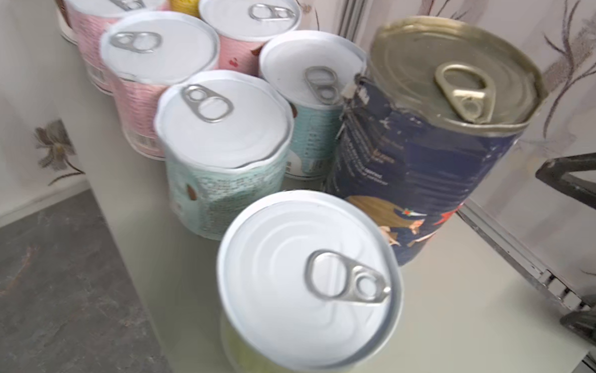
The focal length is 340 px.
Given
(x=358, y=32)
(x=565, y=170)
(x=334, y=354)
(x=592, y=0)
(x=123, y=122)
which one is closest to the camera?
(x=334, y=354)

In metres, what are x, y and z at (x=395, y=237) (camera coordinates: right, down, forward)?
(0.052, 0.027, 0.192)

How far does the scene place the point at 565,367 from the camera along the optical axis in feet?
0.636

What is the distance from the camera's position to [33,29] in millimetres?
302

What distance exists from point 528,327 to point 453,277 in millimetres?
45

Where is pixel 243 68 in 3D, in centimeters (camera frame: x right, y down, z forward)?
(-4.0, -7.8, 24.4)

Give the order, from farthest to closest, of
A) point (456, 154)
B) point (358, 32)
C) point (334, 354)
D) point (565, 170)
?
point (358, 32) > point (565, 170) > point (456, 154) > point (334, 354)

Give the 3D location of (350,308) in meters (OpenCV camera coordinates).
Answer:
(0.019, 0.043, 0.127)

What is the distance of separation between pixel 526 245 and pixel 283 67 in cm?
76.8

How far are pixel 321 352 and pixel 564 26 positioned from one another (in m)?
0.688

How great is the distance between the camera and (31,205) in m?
0.575

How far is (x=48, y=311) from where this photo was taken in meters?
0.464

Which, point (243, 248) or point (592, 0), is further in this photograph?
point (592, 0)

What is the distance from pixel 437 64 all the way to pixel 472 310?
0.133 metres

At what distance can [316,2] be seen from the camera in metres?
0.812

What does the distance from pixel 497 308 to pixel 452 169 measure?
4.18 inches

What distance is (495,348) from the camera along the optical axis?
19.2 cm

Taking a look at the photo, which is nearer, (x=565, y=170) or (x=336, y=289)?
(x=336, y=289)

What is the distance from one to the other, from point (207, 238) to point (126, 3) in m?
0.169

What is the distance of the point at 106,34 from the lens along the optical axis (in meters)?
0.210

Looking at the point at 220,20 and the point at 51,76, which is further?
the point at 51,76

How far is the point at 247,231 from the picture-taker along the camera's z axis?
13.8 cm

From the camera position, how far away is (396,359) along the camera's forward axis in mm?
178
